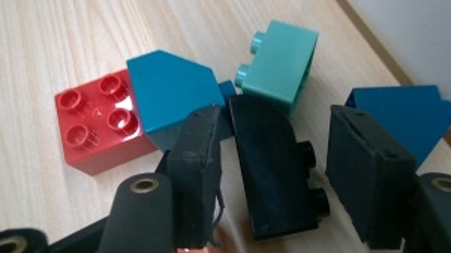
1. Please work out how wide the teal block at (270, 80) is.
approx. 2 centimetres
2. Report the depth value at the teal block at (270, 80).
approx. 11 centimetres
